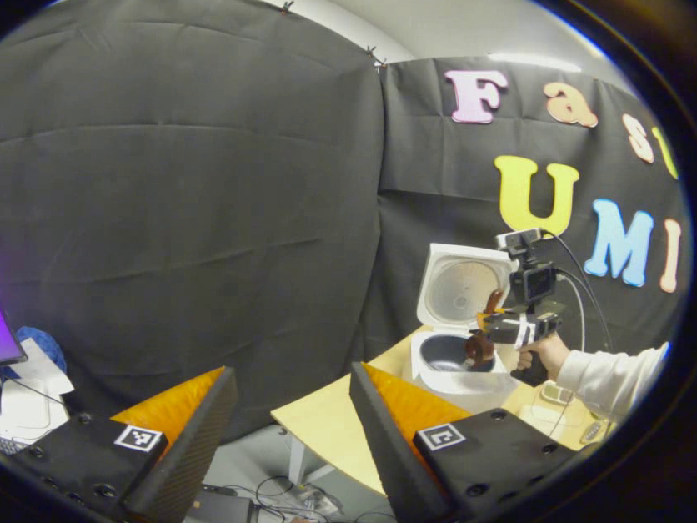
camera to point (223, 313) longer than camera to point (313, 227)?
no
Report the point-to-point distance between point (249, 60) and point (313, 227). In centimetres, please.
about 74 cm
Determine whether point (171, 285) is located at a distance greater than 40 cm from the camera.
yes
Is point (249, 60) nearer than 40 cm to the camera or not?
no
